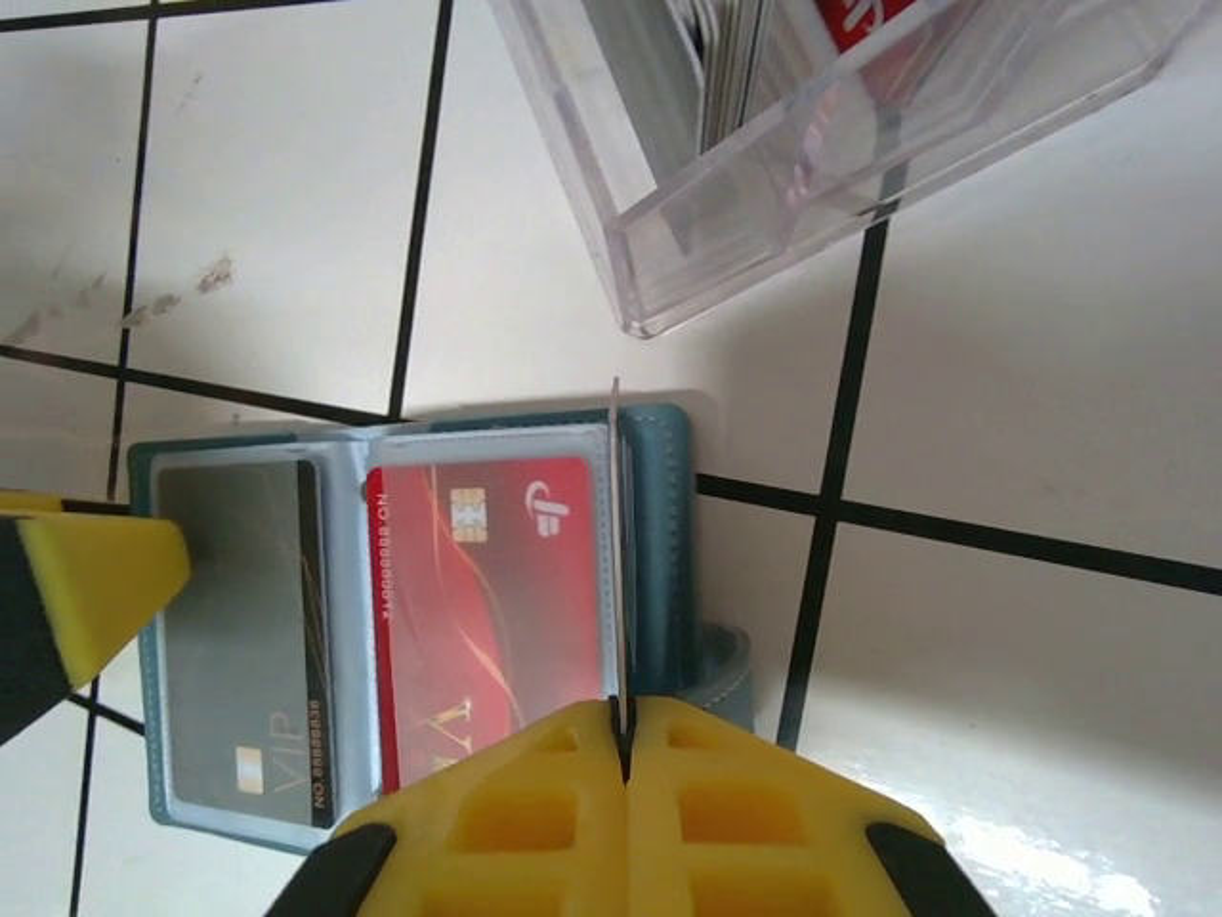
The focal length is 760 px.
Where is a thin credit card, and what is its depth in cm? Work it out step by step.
Position in the image: (243, 631)
Opposite edges: (235, 465), (253, 814)
Apparent size = √((253 − 235)² + (814 − 465)²) = 349 px
True size ≈ 8.6 cm
Distance = focal length × true size ÷ apparent size = 760 × 8.6 ÷ 349 = 18.7 cm
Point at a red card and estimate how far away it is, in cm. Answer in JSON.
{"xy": [485, 545], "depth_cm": 15.2}
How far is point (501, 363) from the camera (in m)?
0.163
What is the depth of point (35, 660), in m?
0.142
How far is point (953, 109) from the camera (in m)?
0.121
